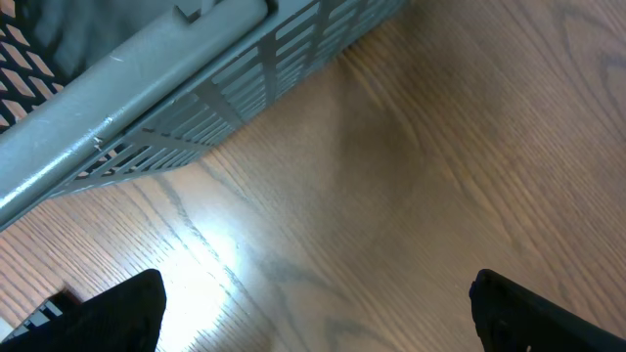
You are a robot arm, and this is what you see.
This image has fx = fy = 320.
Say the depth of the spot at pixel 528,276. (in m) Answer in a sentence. The range from the camera to the spot at pixel 528,276 is 0.383 m.
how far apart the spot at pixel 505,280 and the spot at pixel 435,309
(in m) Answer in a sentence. The distance of the spot at pixel 505,280 from the spot at pixel 435,309 is about 0.333 m.
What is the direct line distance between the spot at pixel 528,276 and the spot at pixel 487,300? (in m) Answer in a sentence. From the spot at pixel 528,276 to the spot at pixel 487,300 it is 0.378 m.
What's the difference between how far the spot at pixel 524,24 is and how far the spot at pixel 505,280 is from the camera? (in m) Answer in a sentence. The spot at pixel 524,24 is more remote from the camera than the spot at pixel 505,280 by 0.307 m.
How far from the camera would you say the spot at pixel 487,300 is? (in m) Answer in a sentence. The range from the camera to the spot at pixel 487,300 is 0.084 m.
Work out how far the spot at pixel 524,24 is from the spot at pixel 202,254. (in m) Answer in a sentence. Going straight from the spot at pixel 524,24 to the spot at pixel 202,254 covers 0.474 m.
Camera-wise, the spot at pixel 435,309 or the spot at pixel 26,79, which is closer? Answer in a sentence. Between the spot at pixel 435,309 and the spot at pixel 26,79, the one that comes first in depth is the spot at pixel 26,79.
